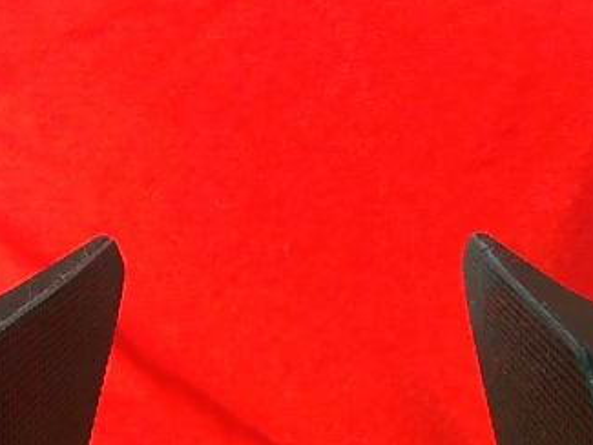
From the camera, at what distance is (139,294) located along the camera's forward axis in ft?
1.06

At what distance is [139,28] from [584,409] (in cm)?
27.9

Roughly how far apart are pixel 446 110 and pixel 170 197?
126 mm

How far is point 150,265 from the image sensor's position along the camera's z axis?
0.32 meters

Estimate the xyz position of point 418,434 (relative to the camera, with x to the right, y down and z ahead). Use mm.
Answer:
(45, 77, 267)

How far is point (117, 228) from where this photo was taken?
32.7 centimetres

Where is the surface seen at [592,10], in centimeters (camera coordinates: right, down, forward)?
(10.0, -7.2, 23.4)

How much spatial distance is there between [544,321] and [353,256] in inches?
7.03

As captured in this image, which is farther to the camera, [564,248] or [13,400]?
[564,248]

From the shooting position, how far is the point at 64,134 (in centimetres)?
34.0

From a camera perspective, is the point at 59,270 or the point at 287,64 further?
the point at 287,64

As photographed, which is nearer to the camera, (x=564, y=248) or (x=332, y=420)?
(x=564, y=248)

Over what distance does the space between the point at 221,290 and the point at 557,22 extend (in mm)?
167

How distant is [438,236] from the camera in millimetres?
261

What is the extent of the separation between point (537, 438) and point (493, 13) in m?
0.18

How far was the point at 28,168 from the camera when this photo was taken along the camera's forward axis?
35.2 cm

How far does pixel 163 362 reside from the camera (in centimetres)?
31.7

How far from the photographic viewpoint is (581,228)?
0.784 ft

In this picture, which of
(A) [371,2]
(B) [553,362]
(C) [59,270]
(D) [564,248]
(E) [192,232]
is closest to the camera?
(B) [553,362]

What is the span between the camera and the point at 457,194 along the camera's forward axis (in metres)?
0.26

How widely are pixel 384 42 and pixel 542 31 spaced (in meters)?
0.06

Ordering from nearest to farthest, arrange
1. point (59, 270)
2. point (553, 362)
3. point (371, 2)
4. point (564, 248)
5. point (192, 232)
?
1. point (553, 362)
2. point (59, 270)
3. point (564, 248)
4. point (371, 2)
5. point (192, 232)

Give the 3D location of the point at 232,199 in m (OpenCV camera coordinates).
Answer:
(-0.026, -0.010, 0.300)
